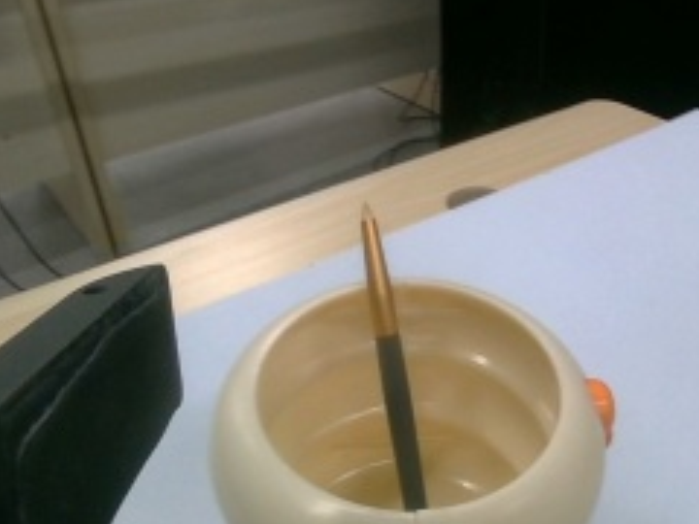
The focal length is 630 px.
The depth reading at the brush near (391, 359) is 18.1 cm.
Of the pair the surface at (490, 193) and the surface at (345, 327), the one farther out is the surface at (490, 193).
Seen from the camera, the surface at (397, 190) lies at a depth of 47.4 cm.
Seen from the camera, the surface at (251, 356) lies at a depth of 16.9 cm.
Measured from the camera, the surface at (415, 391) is 20.9 cm away.
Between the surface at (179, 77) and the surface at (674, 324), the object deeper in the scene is the surface at (179, 77).
